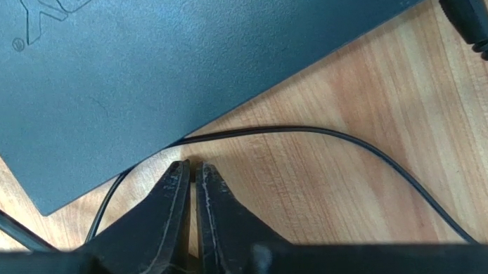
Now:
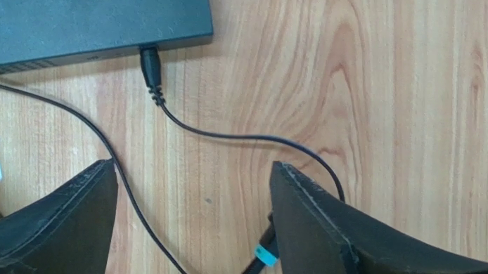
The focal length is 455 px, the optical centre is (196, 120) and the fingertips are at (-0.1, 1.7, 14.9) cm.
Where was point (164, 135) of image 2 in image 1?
[464, 123]
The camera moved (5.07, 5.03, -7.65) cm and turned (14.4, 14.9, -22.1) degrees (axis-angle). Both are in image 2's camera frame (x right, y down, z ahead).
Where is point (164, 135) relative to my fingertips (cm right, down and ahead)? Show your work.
In image 1: (464, 123)
Lens distortion: small
Without the rotation = (464, 123) rotated by (-14.4, -14.9, 22.1) degrees = (295, 307)
Disparity in y = 307 - 135 = 172 px
Pixels from centre = 307 - 120 = 187 px
Depth = (focal length × move down - pixels from centre × move ahead) / disparity = (455 × 5.03 - 187 × (-7.65)) / 172 = (2288.65 - (-1430.55)) / 172 = 3719.2 / 172 = 21.6 cm
Right of the camera = (x - centre x) × depth / focal length = (164 - 196) × 21.6 / 455 = -1.5 cm
Down from the camera = (y - centre y) × depth / focal length = (135 - 120) × 21.6 / 455 = 0.7 cm
From the fingertips = (right, down, depth) - fingertips = (-1.5, 0.7, 21.6) - (-0.1, 1.7, 14.9) = (-1.4, -1.0, 6.7) cm
If I closed now, would that point be between the fingertips? no
